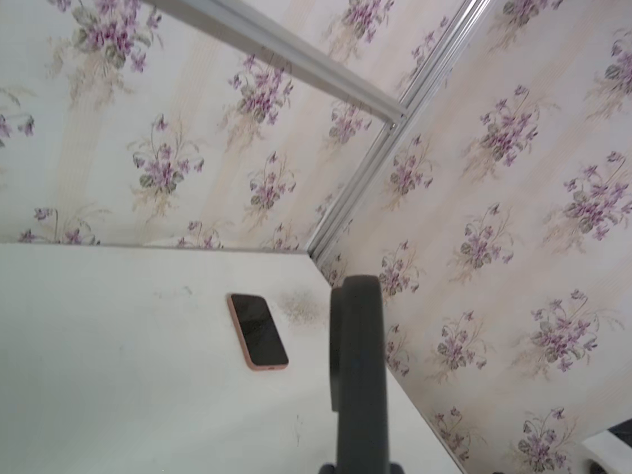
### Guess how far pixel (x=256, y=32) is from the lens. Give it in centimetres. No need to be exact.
57 cm

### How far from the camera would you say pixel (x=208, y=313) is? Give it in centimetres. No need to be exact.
66 cm

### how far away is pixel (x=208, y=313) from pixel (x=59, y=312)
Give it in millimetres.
199 mm

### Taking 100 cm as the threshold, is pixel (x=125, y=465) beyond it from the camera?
No

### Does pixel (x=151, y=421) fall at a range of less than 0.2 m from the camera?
No

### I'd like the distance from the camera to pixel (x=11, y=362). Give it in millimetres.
451 mm

